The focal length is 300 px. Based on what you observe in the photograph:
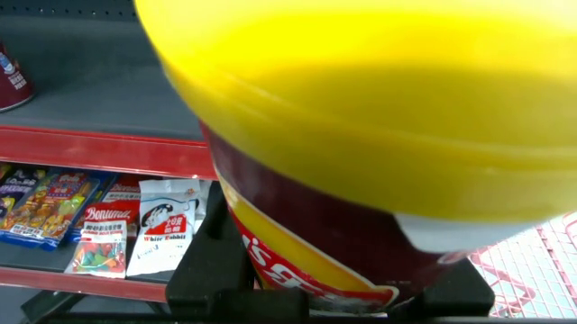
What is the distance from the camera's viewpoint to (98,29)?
495mm

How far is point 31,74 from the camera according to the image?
1.275 feet

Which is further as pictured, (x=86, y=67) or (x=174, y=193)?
(x=174, y=193)

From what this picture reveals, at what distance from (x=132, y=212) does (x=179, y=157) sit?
45.4 centimetres

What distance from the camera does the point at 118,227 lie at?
64.6 centimetres

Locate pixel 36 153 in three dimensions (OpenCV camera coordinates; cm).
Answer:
(-26.8, -0.8, 31.7)

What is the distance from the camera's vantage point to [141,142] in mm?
301

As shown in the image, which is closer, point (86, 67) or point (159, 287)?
point (86, 67)

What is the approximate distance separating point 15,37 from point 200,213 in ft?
1.481

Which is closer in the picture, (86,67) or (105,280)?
(86,67)

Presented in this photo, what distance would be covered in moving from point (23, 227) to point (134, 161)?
56.6 cm

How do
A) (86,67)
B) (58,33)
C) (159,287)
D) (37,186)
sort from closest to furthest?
(86,67) < (58,33) < (159,287) < (37,186)

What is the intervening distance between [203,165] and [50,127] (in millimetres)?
169

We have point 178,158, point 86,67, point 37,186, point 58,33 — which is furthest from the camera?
point 37,186

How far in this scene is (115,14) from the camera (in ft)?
1.686

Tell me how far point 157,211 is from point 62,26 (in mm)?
391

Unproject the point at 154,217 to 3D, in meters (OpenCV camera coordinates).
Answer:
(-0.293, 0.126, 0.658)

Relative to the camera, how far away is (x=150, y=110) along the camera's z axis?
0.330 m

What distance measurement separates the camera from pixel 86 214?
67.5cm

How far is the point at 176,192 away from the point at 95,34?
0.358 metres

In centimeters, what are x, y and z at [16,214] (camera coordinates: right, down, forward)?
(-61.6, 12.3, 67.6)

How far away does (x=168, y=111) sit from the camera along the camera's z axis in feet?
1.080

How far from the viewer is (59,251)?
64.3 centimetres
